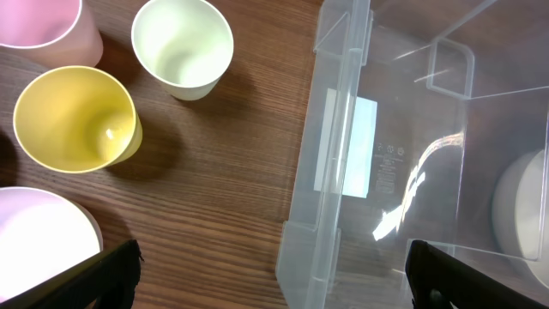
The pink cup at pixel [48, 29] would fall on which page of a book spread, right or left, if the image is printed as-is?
left

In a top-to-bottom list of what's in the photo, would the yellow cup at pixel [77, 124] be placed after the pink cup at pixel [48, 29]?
yes

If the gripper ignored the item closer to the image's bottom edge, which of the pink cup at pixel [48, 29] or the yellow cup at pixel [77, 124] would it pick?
the pink cup

